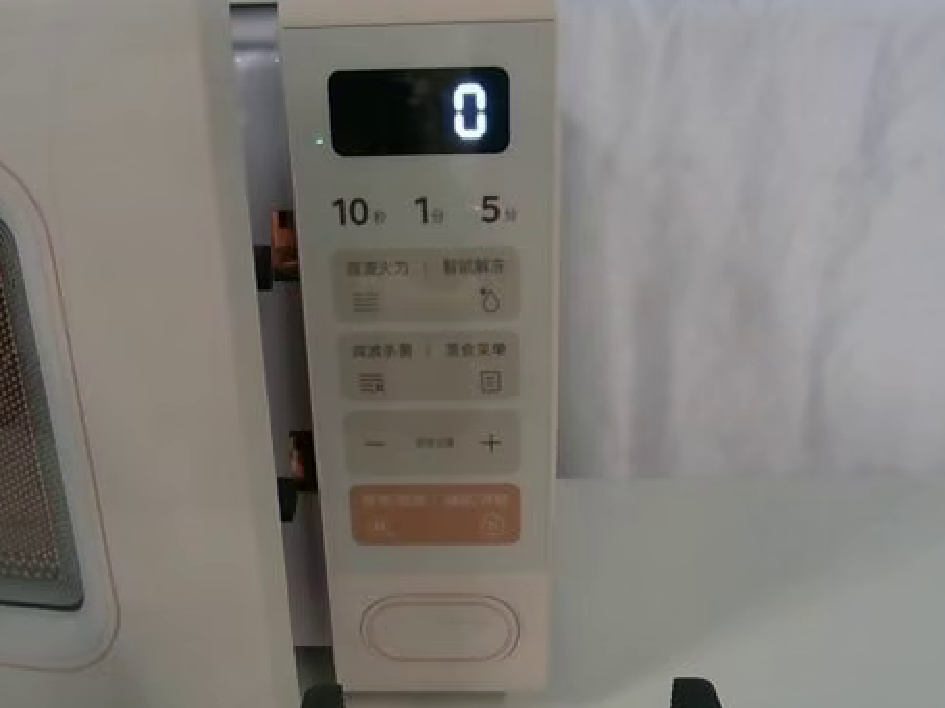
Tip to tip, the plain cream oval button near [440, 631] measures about 5.7 cm.
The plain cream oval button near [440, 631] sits 29.7 cm from the camera.
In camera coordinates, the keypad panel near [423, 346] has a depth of 26.0 cm.
